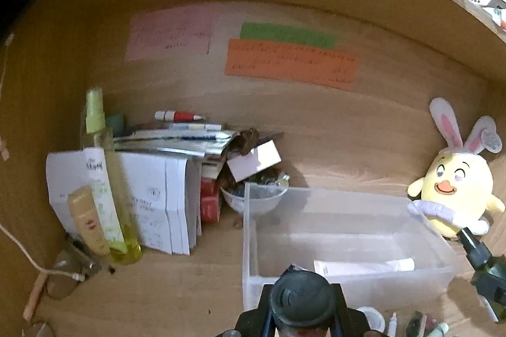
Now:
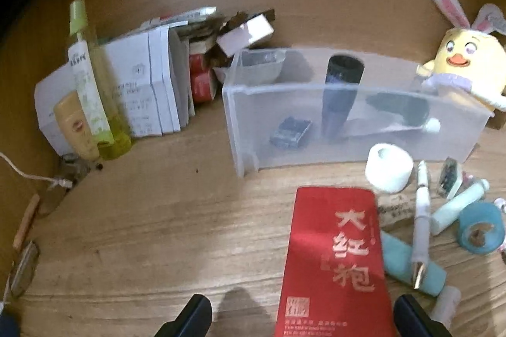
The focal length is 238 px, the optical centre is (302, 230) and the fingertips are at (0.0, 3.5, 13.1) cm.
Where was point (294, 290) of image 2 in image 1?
out of view
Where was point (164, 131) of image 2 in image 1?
[174, 251]
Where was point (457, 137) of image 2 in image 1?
[429, 280]
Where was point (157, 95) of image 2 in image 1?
[171, 222]
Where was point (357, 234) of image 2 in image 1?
out of view
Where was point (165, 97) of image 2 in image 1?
[179, 226]
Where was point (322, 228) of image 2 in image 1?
out of view
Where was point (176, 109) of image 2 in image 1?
[187, 236]
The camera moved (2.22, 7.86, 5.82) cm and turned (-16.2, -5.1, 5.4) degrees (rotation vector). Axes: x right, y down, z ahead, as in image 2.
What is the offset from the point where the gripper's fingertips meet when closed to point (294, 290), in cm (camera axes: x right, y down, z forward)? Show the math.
In image 1: out of view, so can't triangulate
Depth by eye ≈ 11.0 cm
Right of the camera = (x − centre x) × depth ÷ focal length = (294 − 302) × 11.0 ÷ 238 = -0.4 cm
Down from the camera = (y − centre y) × depth ÷ focal length = (290 − 230) × 11.0 ÷ 238 = 2.8 cm
From the fingertips = (right, down, depth) − fingertips = (-0.4, 2.8, 11.0) − (0.0, 3.5, 13.1) = (-0.4, -0.7, -2.1) cm
If I closed now, would that point be between the fingertips? maybe
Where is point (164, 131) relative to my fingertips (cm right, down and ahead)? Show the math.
In image 1: (174, 251)
Lens distortion: too large to triangulate
Depth by eye ≈ 23.0 cm
Right of the camera ≈ -16.4 cm
Down from the camera ≈ -11.8 cm
From the fingertips = (right, down, depth) − fingertips = (-16.4, -11.8, 23.0) − (0.0, 3.5, 13.1) = (-16.4, -15.3, 9.9) cm
If I closed now, would that point be between the fingertips? no
